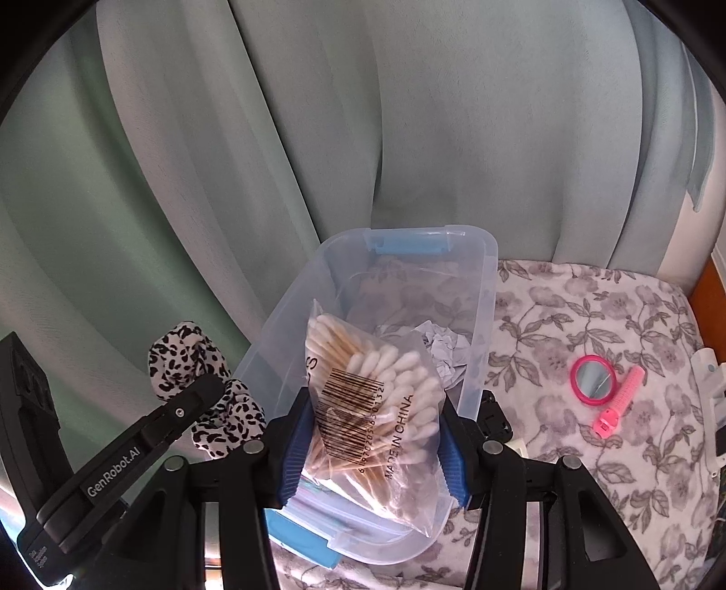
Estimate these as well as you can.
So how far away from us is the point at <488, 420> in this picture in centimetres? Leave out the unit. 27.2
Tell me: the point at <371, 326> or the point at <395, 104>, which is nearer the camera? point at <395, 104>
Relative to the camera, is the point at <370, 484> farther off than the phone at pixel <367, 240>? no phone in view
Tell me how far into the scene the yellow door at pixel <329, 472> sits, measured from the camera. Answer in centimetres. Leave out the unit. not in view
Hey, which is nearer the camera, the point at <255, 300> or the scrunchie? scrunchie
Point to a floral cloth. <590, 308>
